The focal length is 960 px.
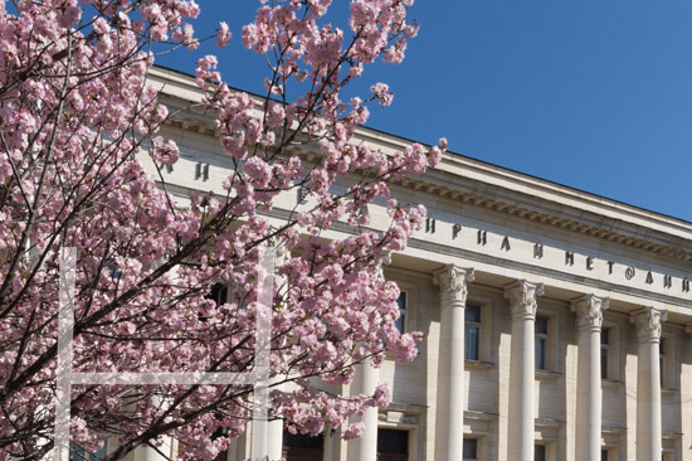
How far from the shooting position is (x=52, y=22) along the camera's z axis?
707 cm

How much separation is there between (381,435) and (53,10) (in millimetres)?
23814

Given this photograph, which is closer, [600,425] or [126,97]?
[126,97]

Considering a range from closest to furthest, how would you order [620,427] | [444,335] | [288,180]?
[288,180] → [444,335] → [620,427]

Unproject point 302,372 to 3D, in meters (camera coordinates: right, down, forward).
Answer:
(-0.39, 1.25, 8.54)

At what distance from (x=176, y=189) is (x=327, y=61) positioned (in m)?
16.2

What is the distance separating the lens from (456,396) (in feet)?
92.6

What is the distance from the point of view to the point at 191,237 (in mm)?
8232

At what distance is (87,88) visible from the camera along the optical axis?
795cm

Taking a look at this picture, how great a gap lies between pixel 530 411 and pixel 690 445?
9498 millimetres

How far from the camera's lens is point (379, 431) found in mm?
29177

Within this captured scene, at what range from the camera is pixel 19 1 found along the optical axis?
713 centimetres

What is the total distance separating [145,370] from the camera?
9389 mm

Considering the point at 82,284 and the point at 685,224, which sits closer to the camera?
the point at 82,284

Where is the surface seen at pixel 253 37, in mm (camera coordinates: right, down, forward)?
(-779, -1626, 8077)

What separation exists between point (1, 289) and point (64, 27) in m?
2.08

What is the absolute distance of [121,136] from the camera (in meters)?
7.38

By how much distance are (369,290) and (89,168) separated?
9.55ft

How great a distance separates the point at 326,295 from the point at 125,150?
7.32 feet

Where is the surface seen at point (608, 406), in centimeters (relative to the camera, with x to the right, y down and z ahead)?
(901, 605, 3398)

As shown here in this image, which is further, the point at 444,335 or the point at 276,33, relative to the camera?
the point at 444,335

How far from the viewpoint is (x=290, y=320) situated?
8.26 meters

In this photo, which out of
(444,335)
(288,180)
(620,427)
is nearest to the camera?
(288,180)
